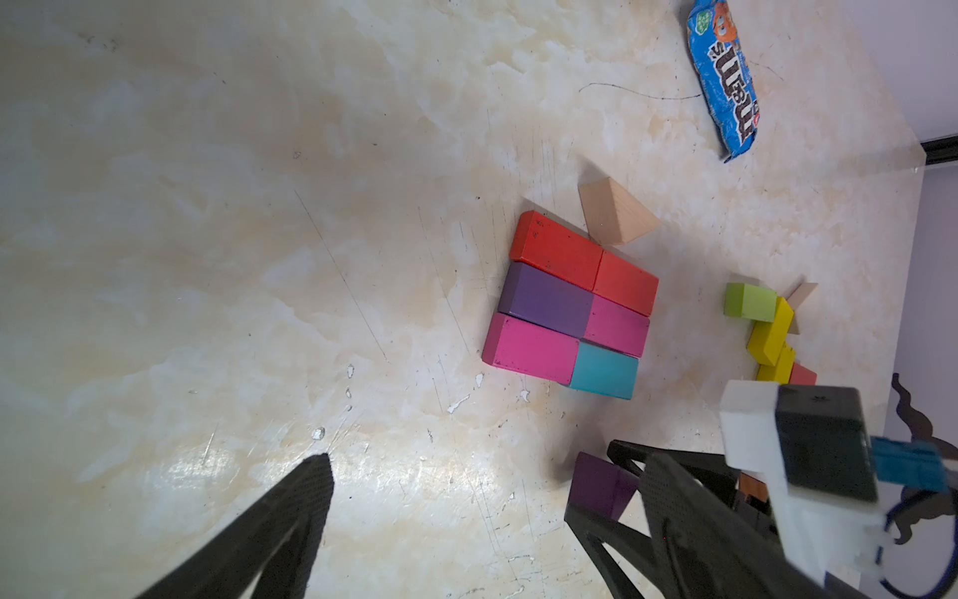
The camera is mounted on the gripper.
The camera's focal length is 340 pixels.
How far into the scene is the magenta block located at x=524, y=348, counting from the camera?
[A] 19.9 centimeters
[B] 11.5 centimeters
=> A
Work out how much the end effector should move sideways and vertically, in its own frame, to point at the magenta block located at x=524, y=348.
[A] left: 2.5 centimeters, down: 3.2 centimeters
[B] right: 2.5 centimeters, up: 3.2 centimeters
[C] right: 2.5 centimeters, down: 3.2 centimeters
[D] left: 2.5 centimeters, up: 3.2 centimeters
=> C
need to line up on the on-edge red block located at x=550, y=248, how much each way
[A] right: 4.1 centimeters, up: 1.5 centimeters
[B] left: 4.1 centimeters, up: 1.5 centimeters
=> A
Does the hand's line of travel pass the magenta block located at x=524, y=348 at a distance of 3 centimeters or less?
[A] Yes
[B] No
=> B
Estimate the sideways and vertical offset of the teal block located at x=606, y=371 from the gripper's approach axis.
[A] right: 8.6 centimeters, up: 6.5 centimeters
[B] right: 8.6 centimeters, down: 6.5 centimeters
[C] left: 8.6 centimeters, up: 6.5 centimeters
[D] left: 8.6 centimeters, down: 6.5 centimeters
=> B
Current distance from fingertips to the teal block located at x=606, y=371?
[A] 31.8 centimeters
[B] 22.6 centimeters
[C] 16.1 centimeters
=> C
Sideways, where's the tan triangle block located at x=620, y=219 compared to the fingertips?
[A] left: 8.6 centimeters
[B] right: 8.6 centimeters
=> B
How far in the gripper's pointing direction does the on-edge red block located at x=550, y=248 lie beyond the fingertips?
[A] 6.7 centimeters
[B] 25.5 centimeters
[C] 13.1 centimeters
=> C
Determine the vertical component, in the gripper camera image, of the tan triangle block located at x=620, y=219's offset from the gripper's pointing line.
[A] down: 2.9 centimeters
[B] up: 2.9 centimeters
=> B
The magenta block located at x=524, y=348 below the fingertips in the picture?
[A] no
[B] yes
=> A
